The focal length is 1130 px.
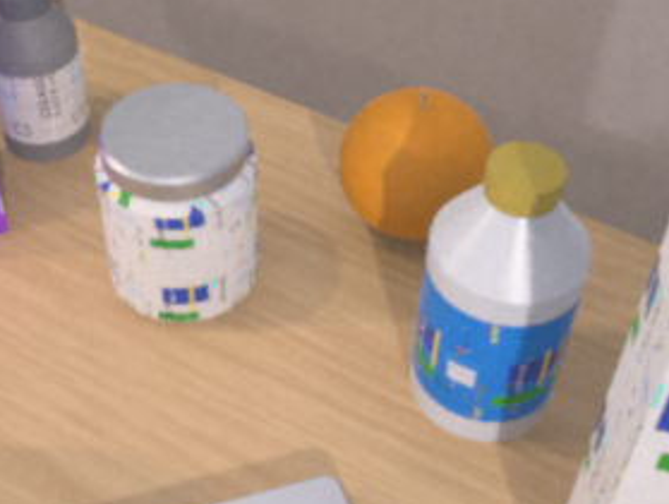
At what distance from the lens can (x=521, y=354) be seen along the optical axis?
1.568 ft

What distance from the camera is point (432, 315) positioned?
0.488 meters

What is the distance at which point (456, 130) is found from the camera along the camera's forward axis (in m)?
0.563

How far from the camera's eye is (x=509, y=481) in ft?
1.679

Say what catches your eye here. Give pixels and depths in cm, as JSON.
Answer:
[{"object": "jar", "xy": [178, 200], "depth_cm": 49.8}, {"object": "bottle", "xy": [34, 70], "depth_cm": 58.8}]

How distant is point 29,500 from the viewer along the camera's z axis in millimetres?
492

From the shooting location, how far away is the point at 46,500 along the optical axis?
0.492 meters

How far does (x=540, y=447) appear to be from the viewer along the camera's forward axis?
0.524 metres
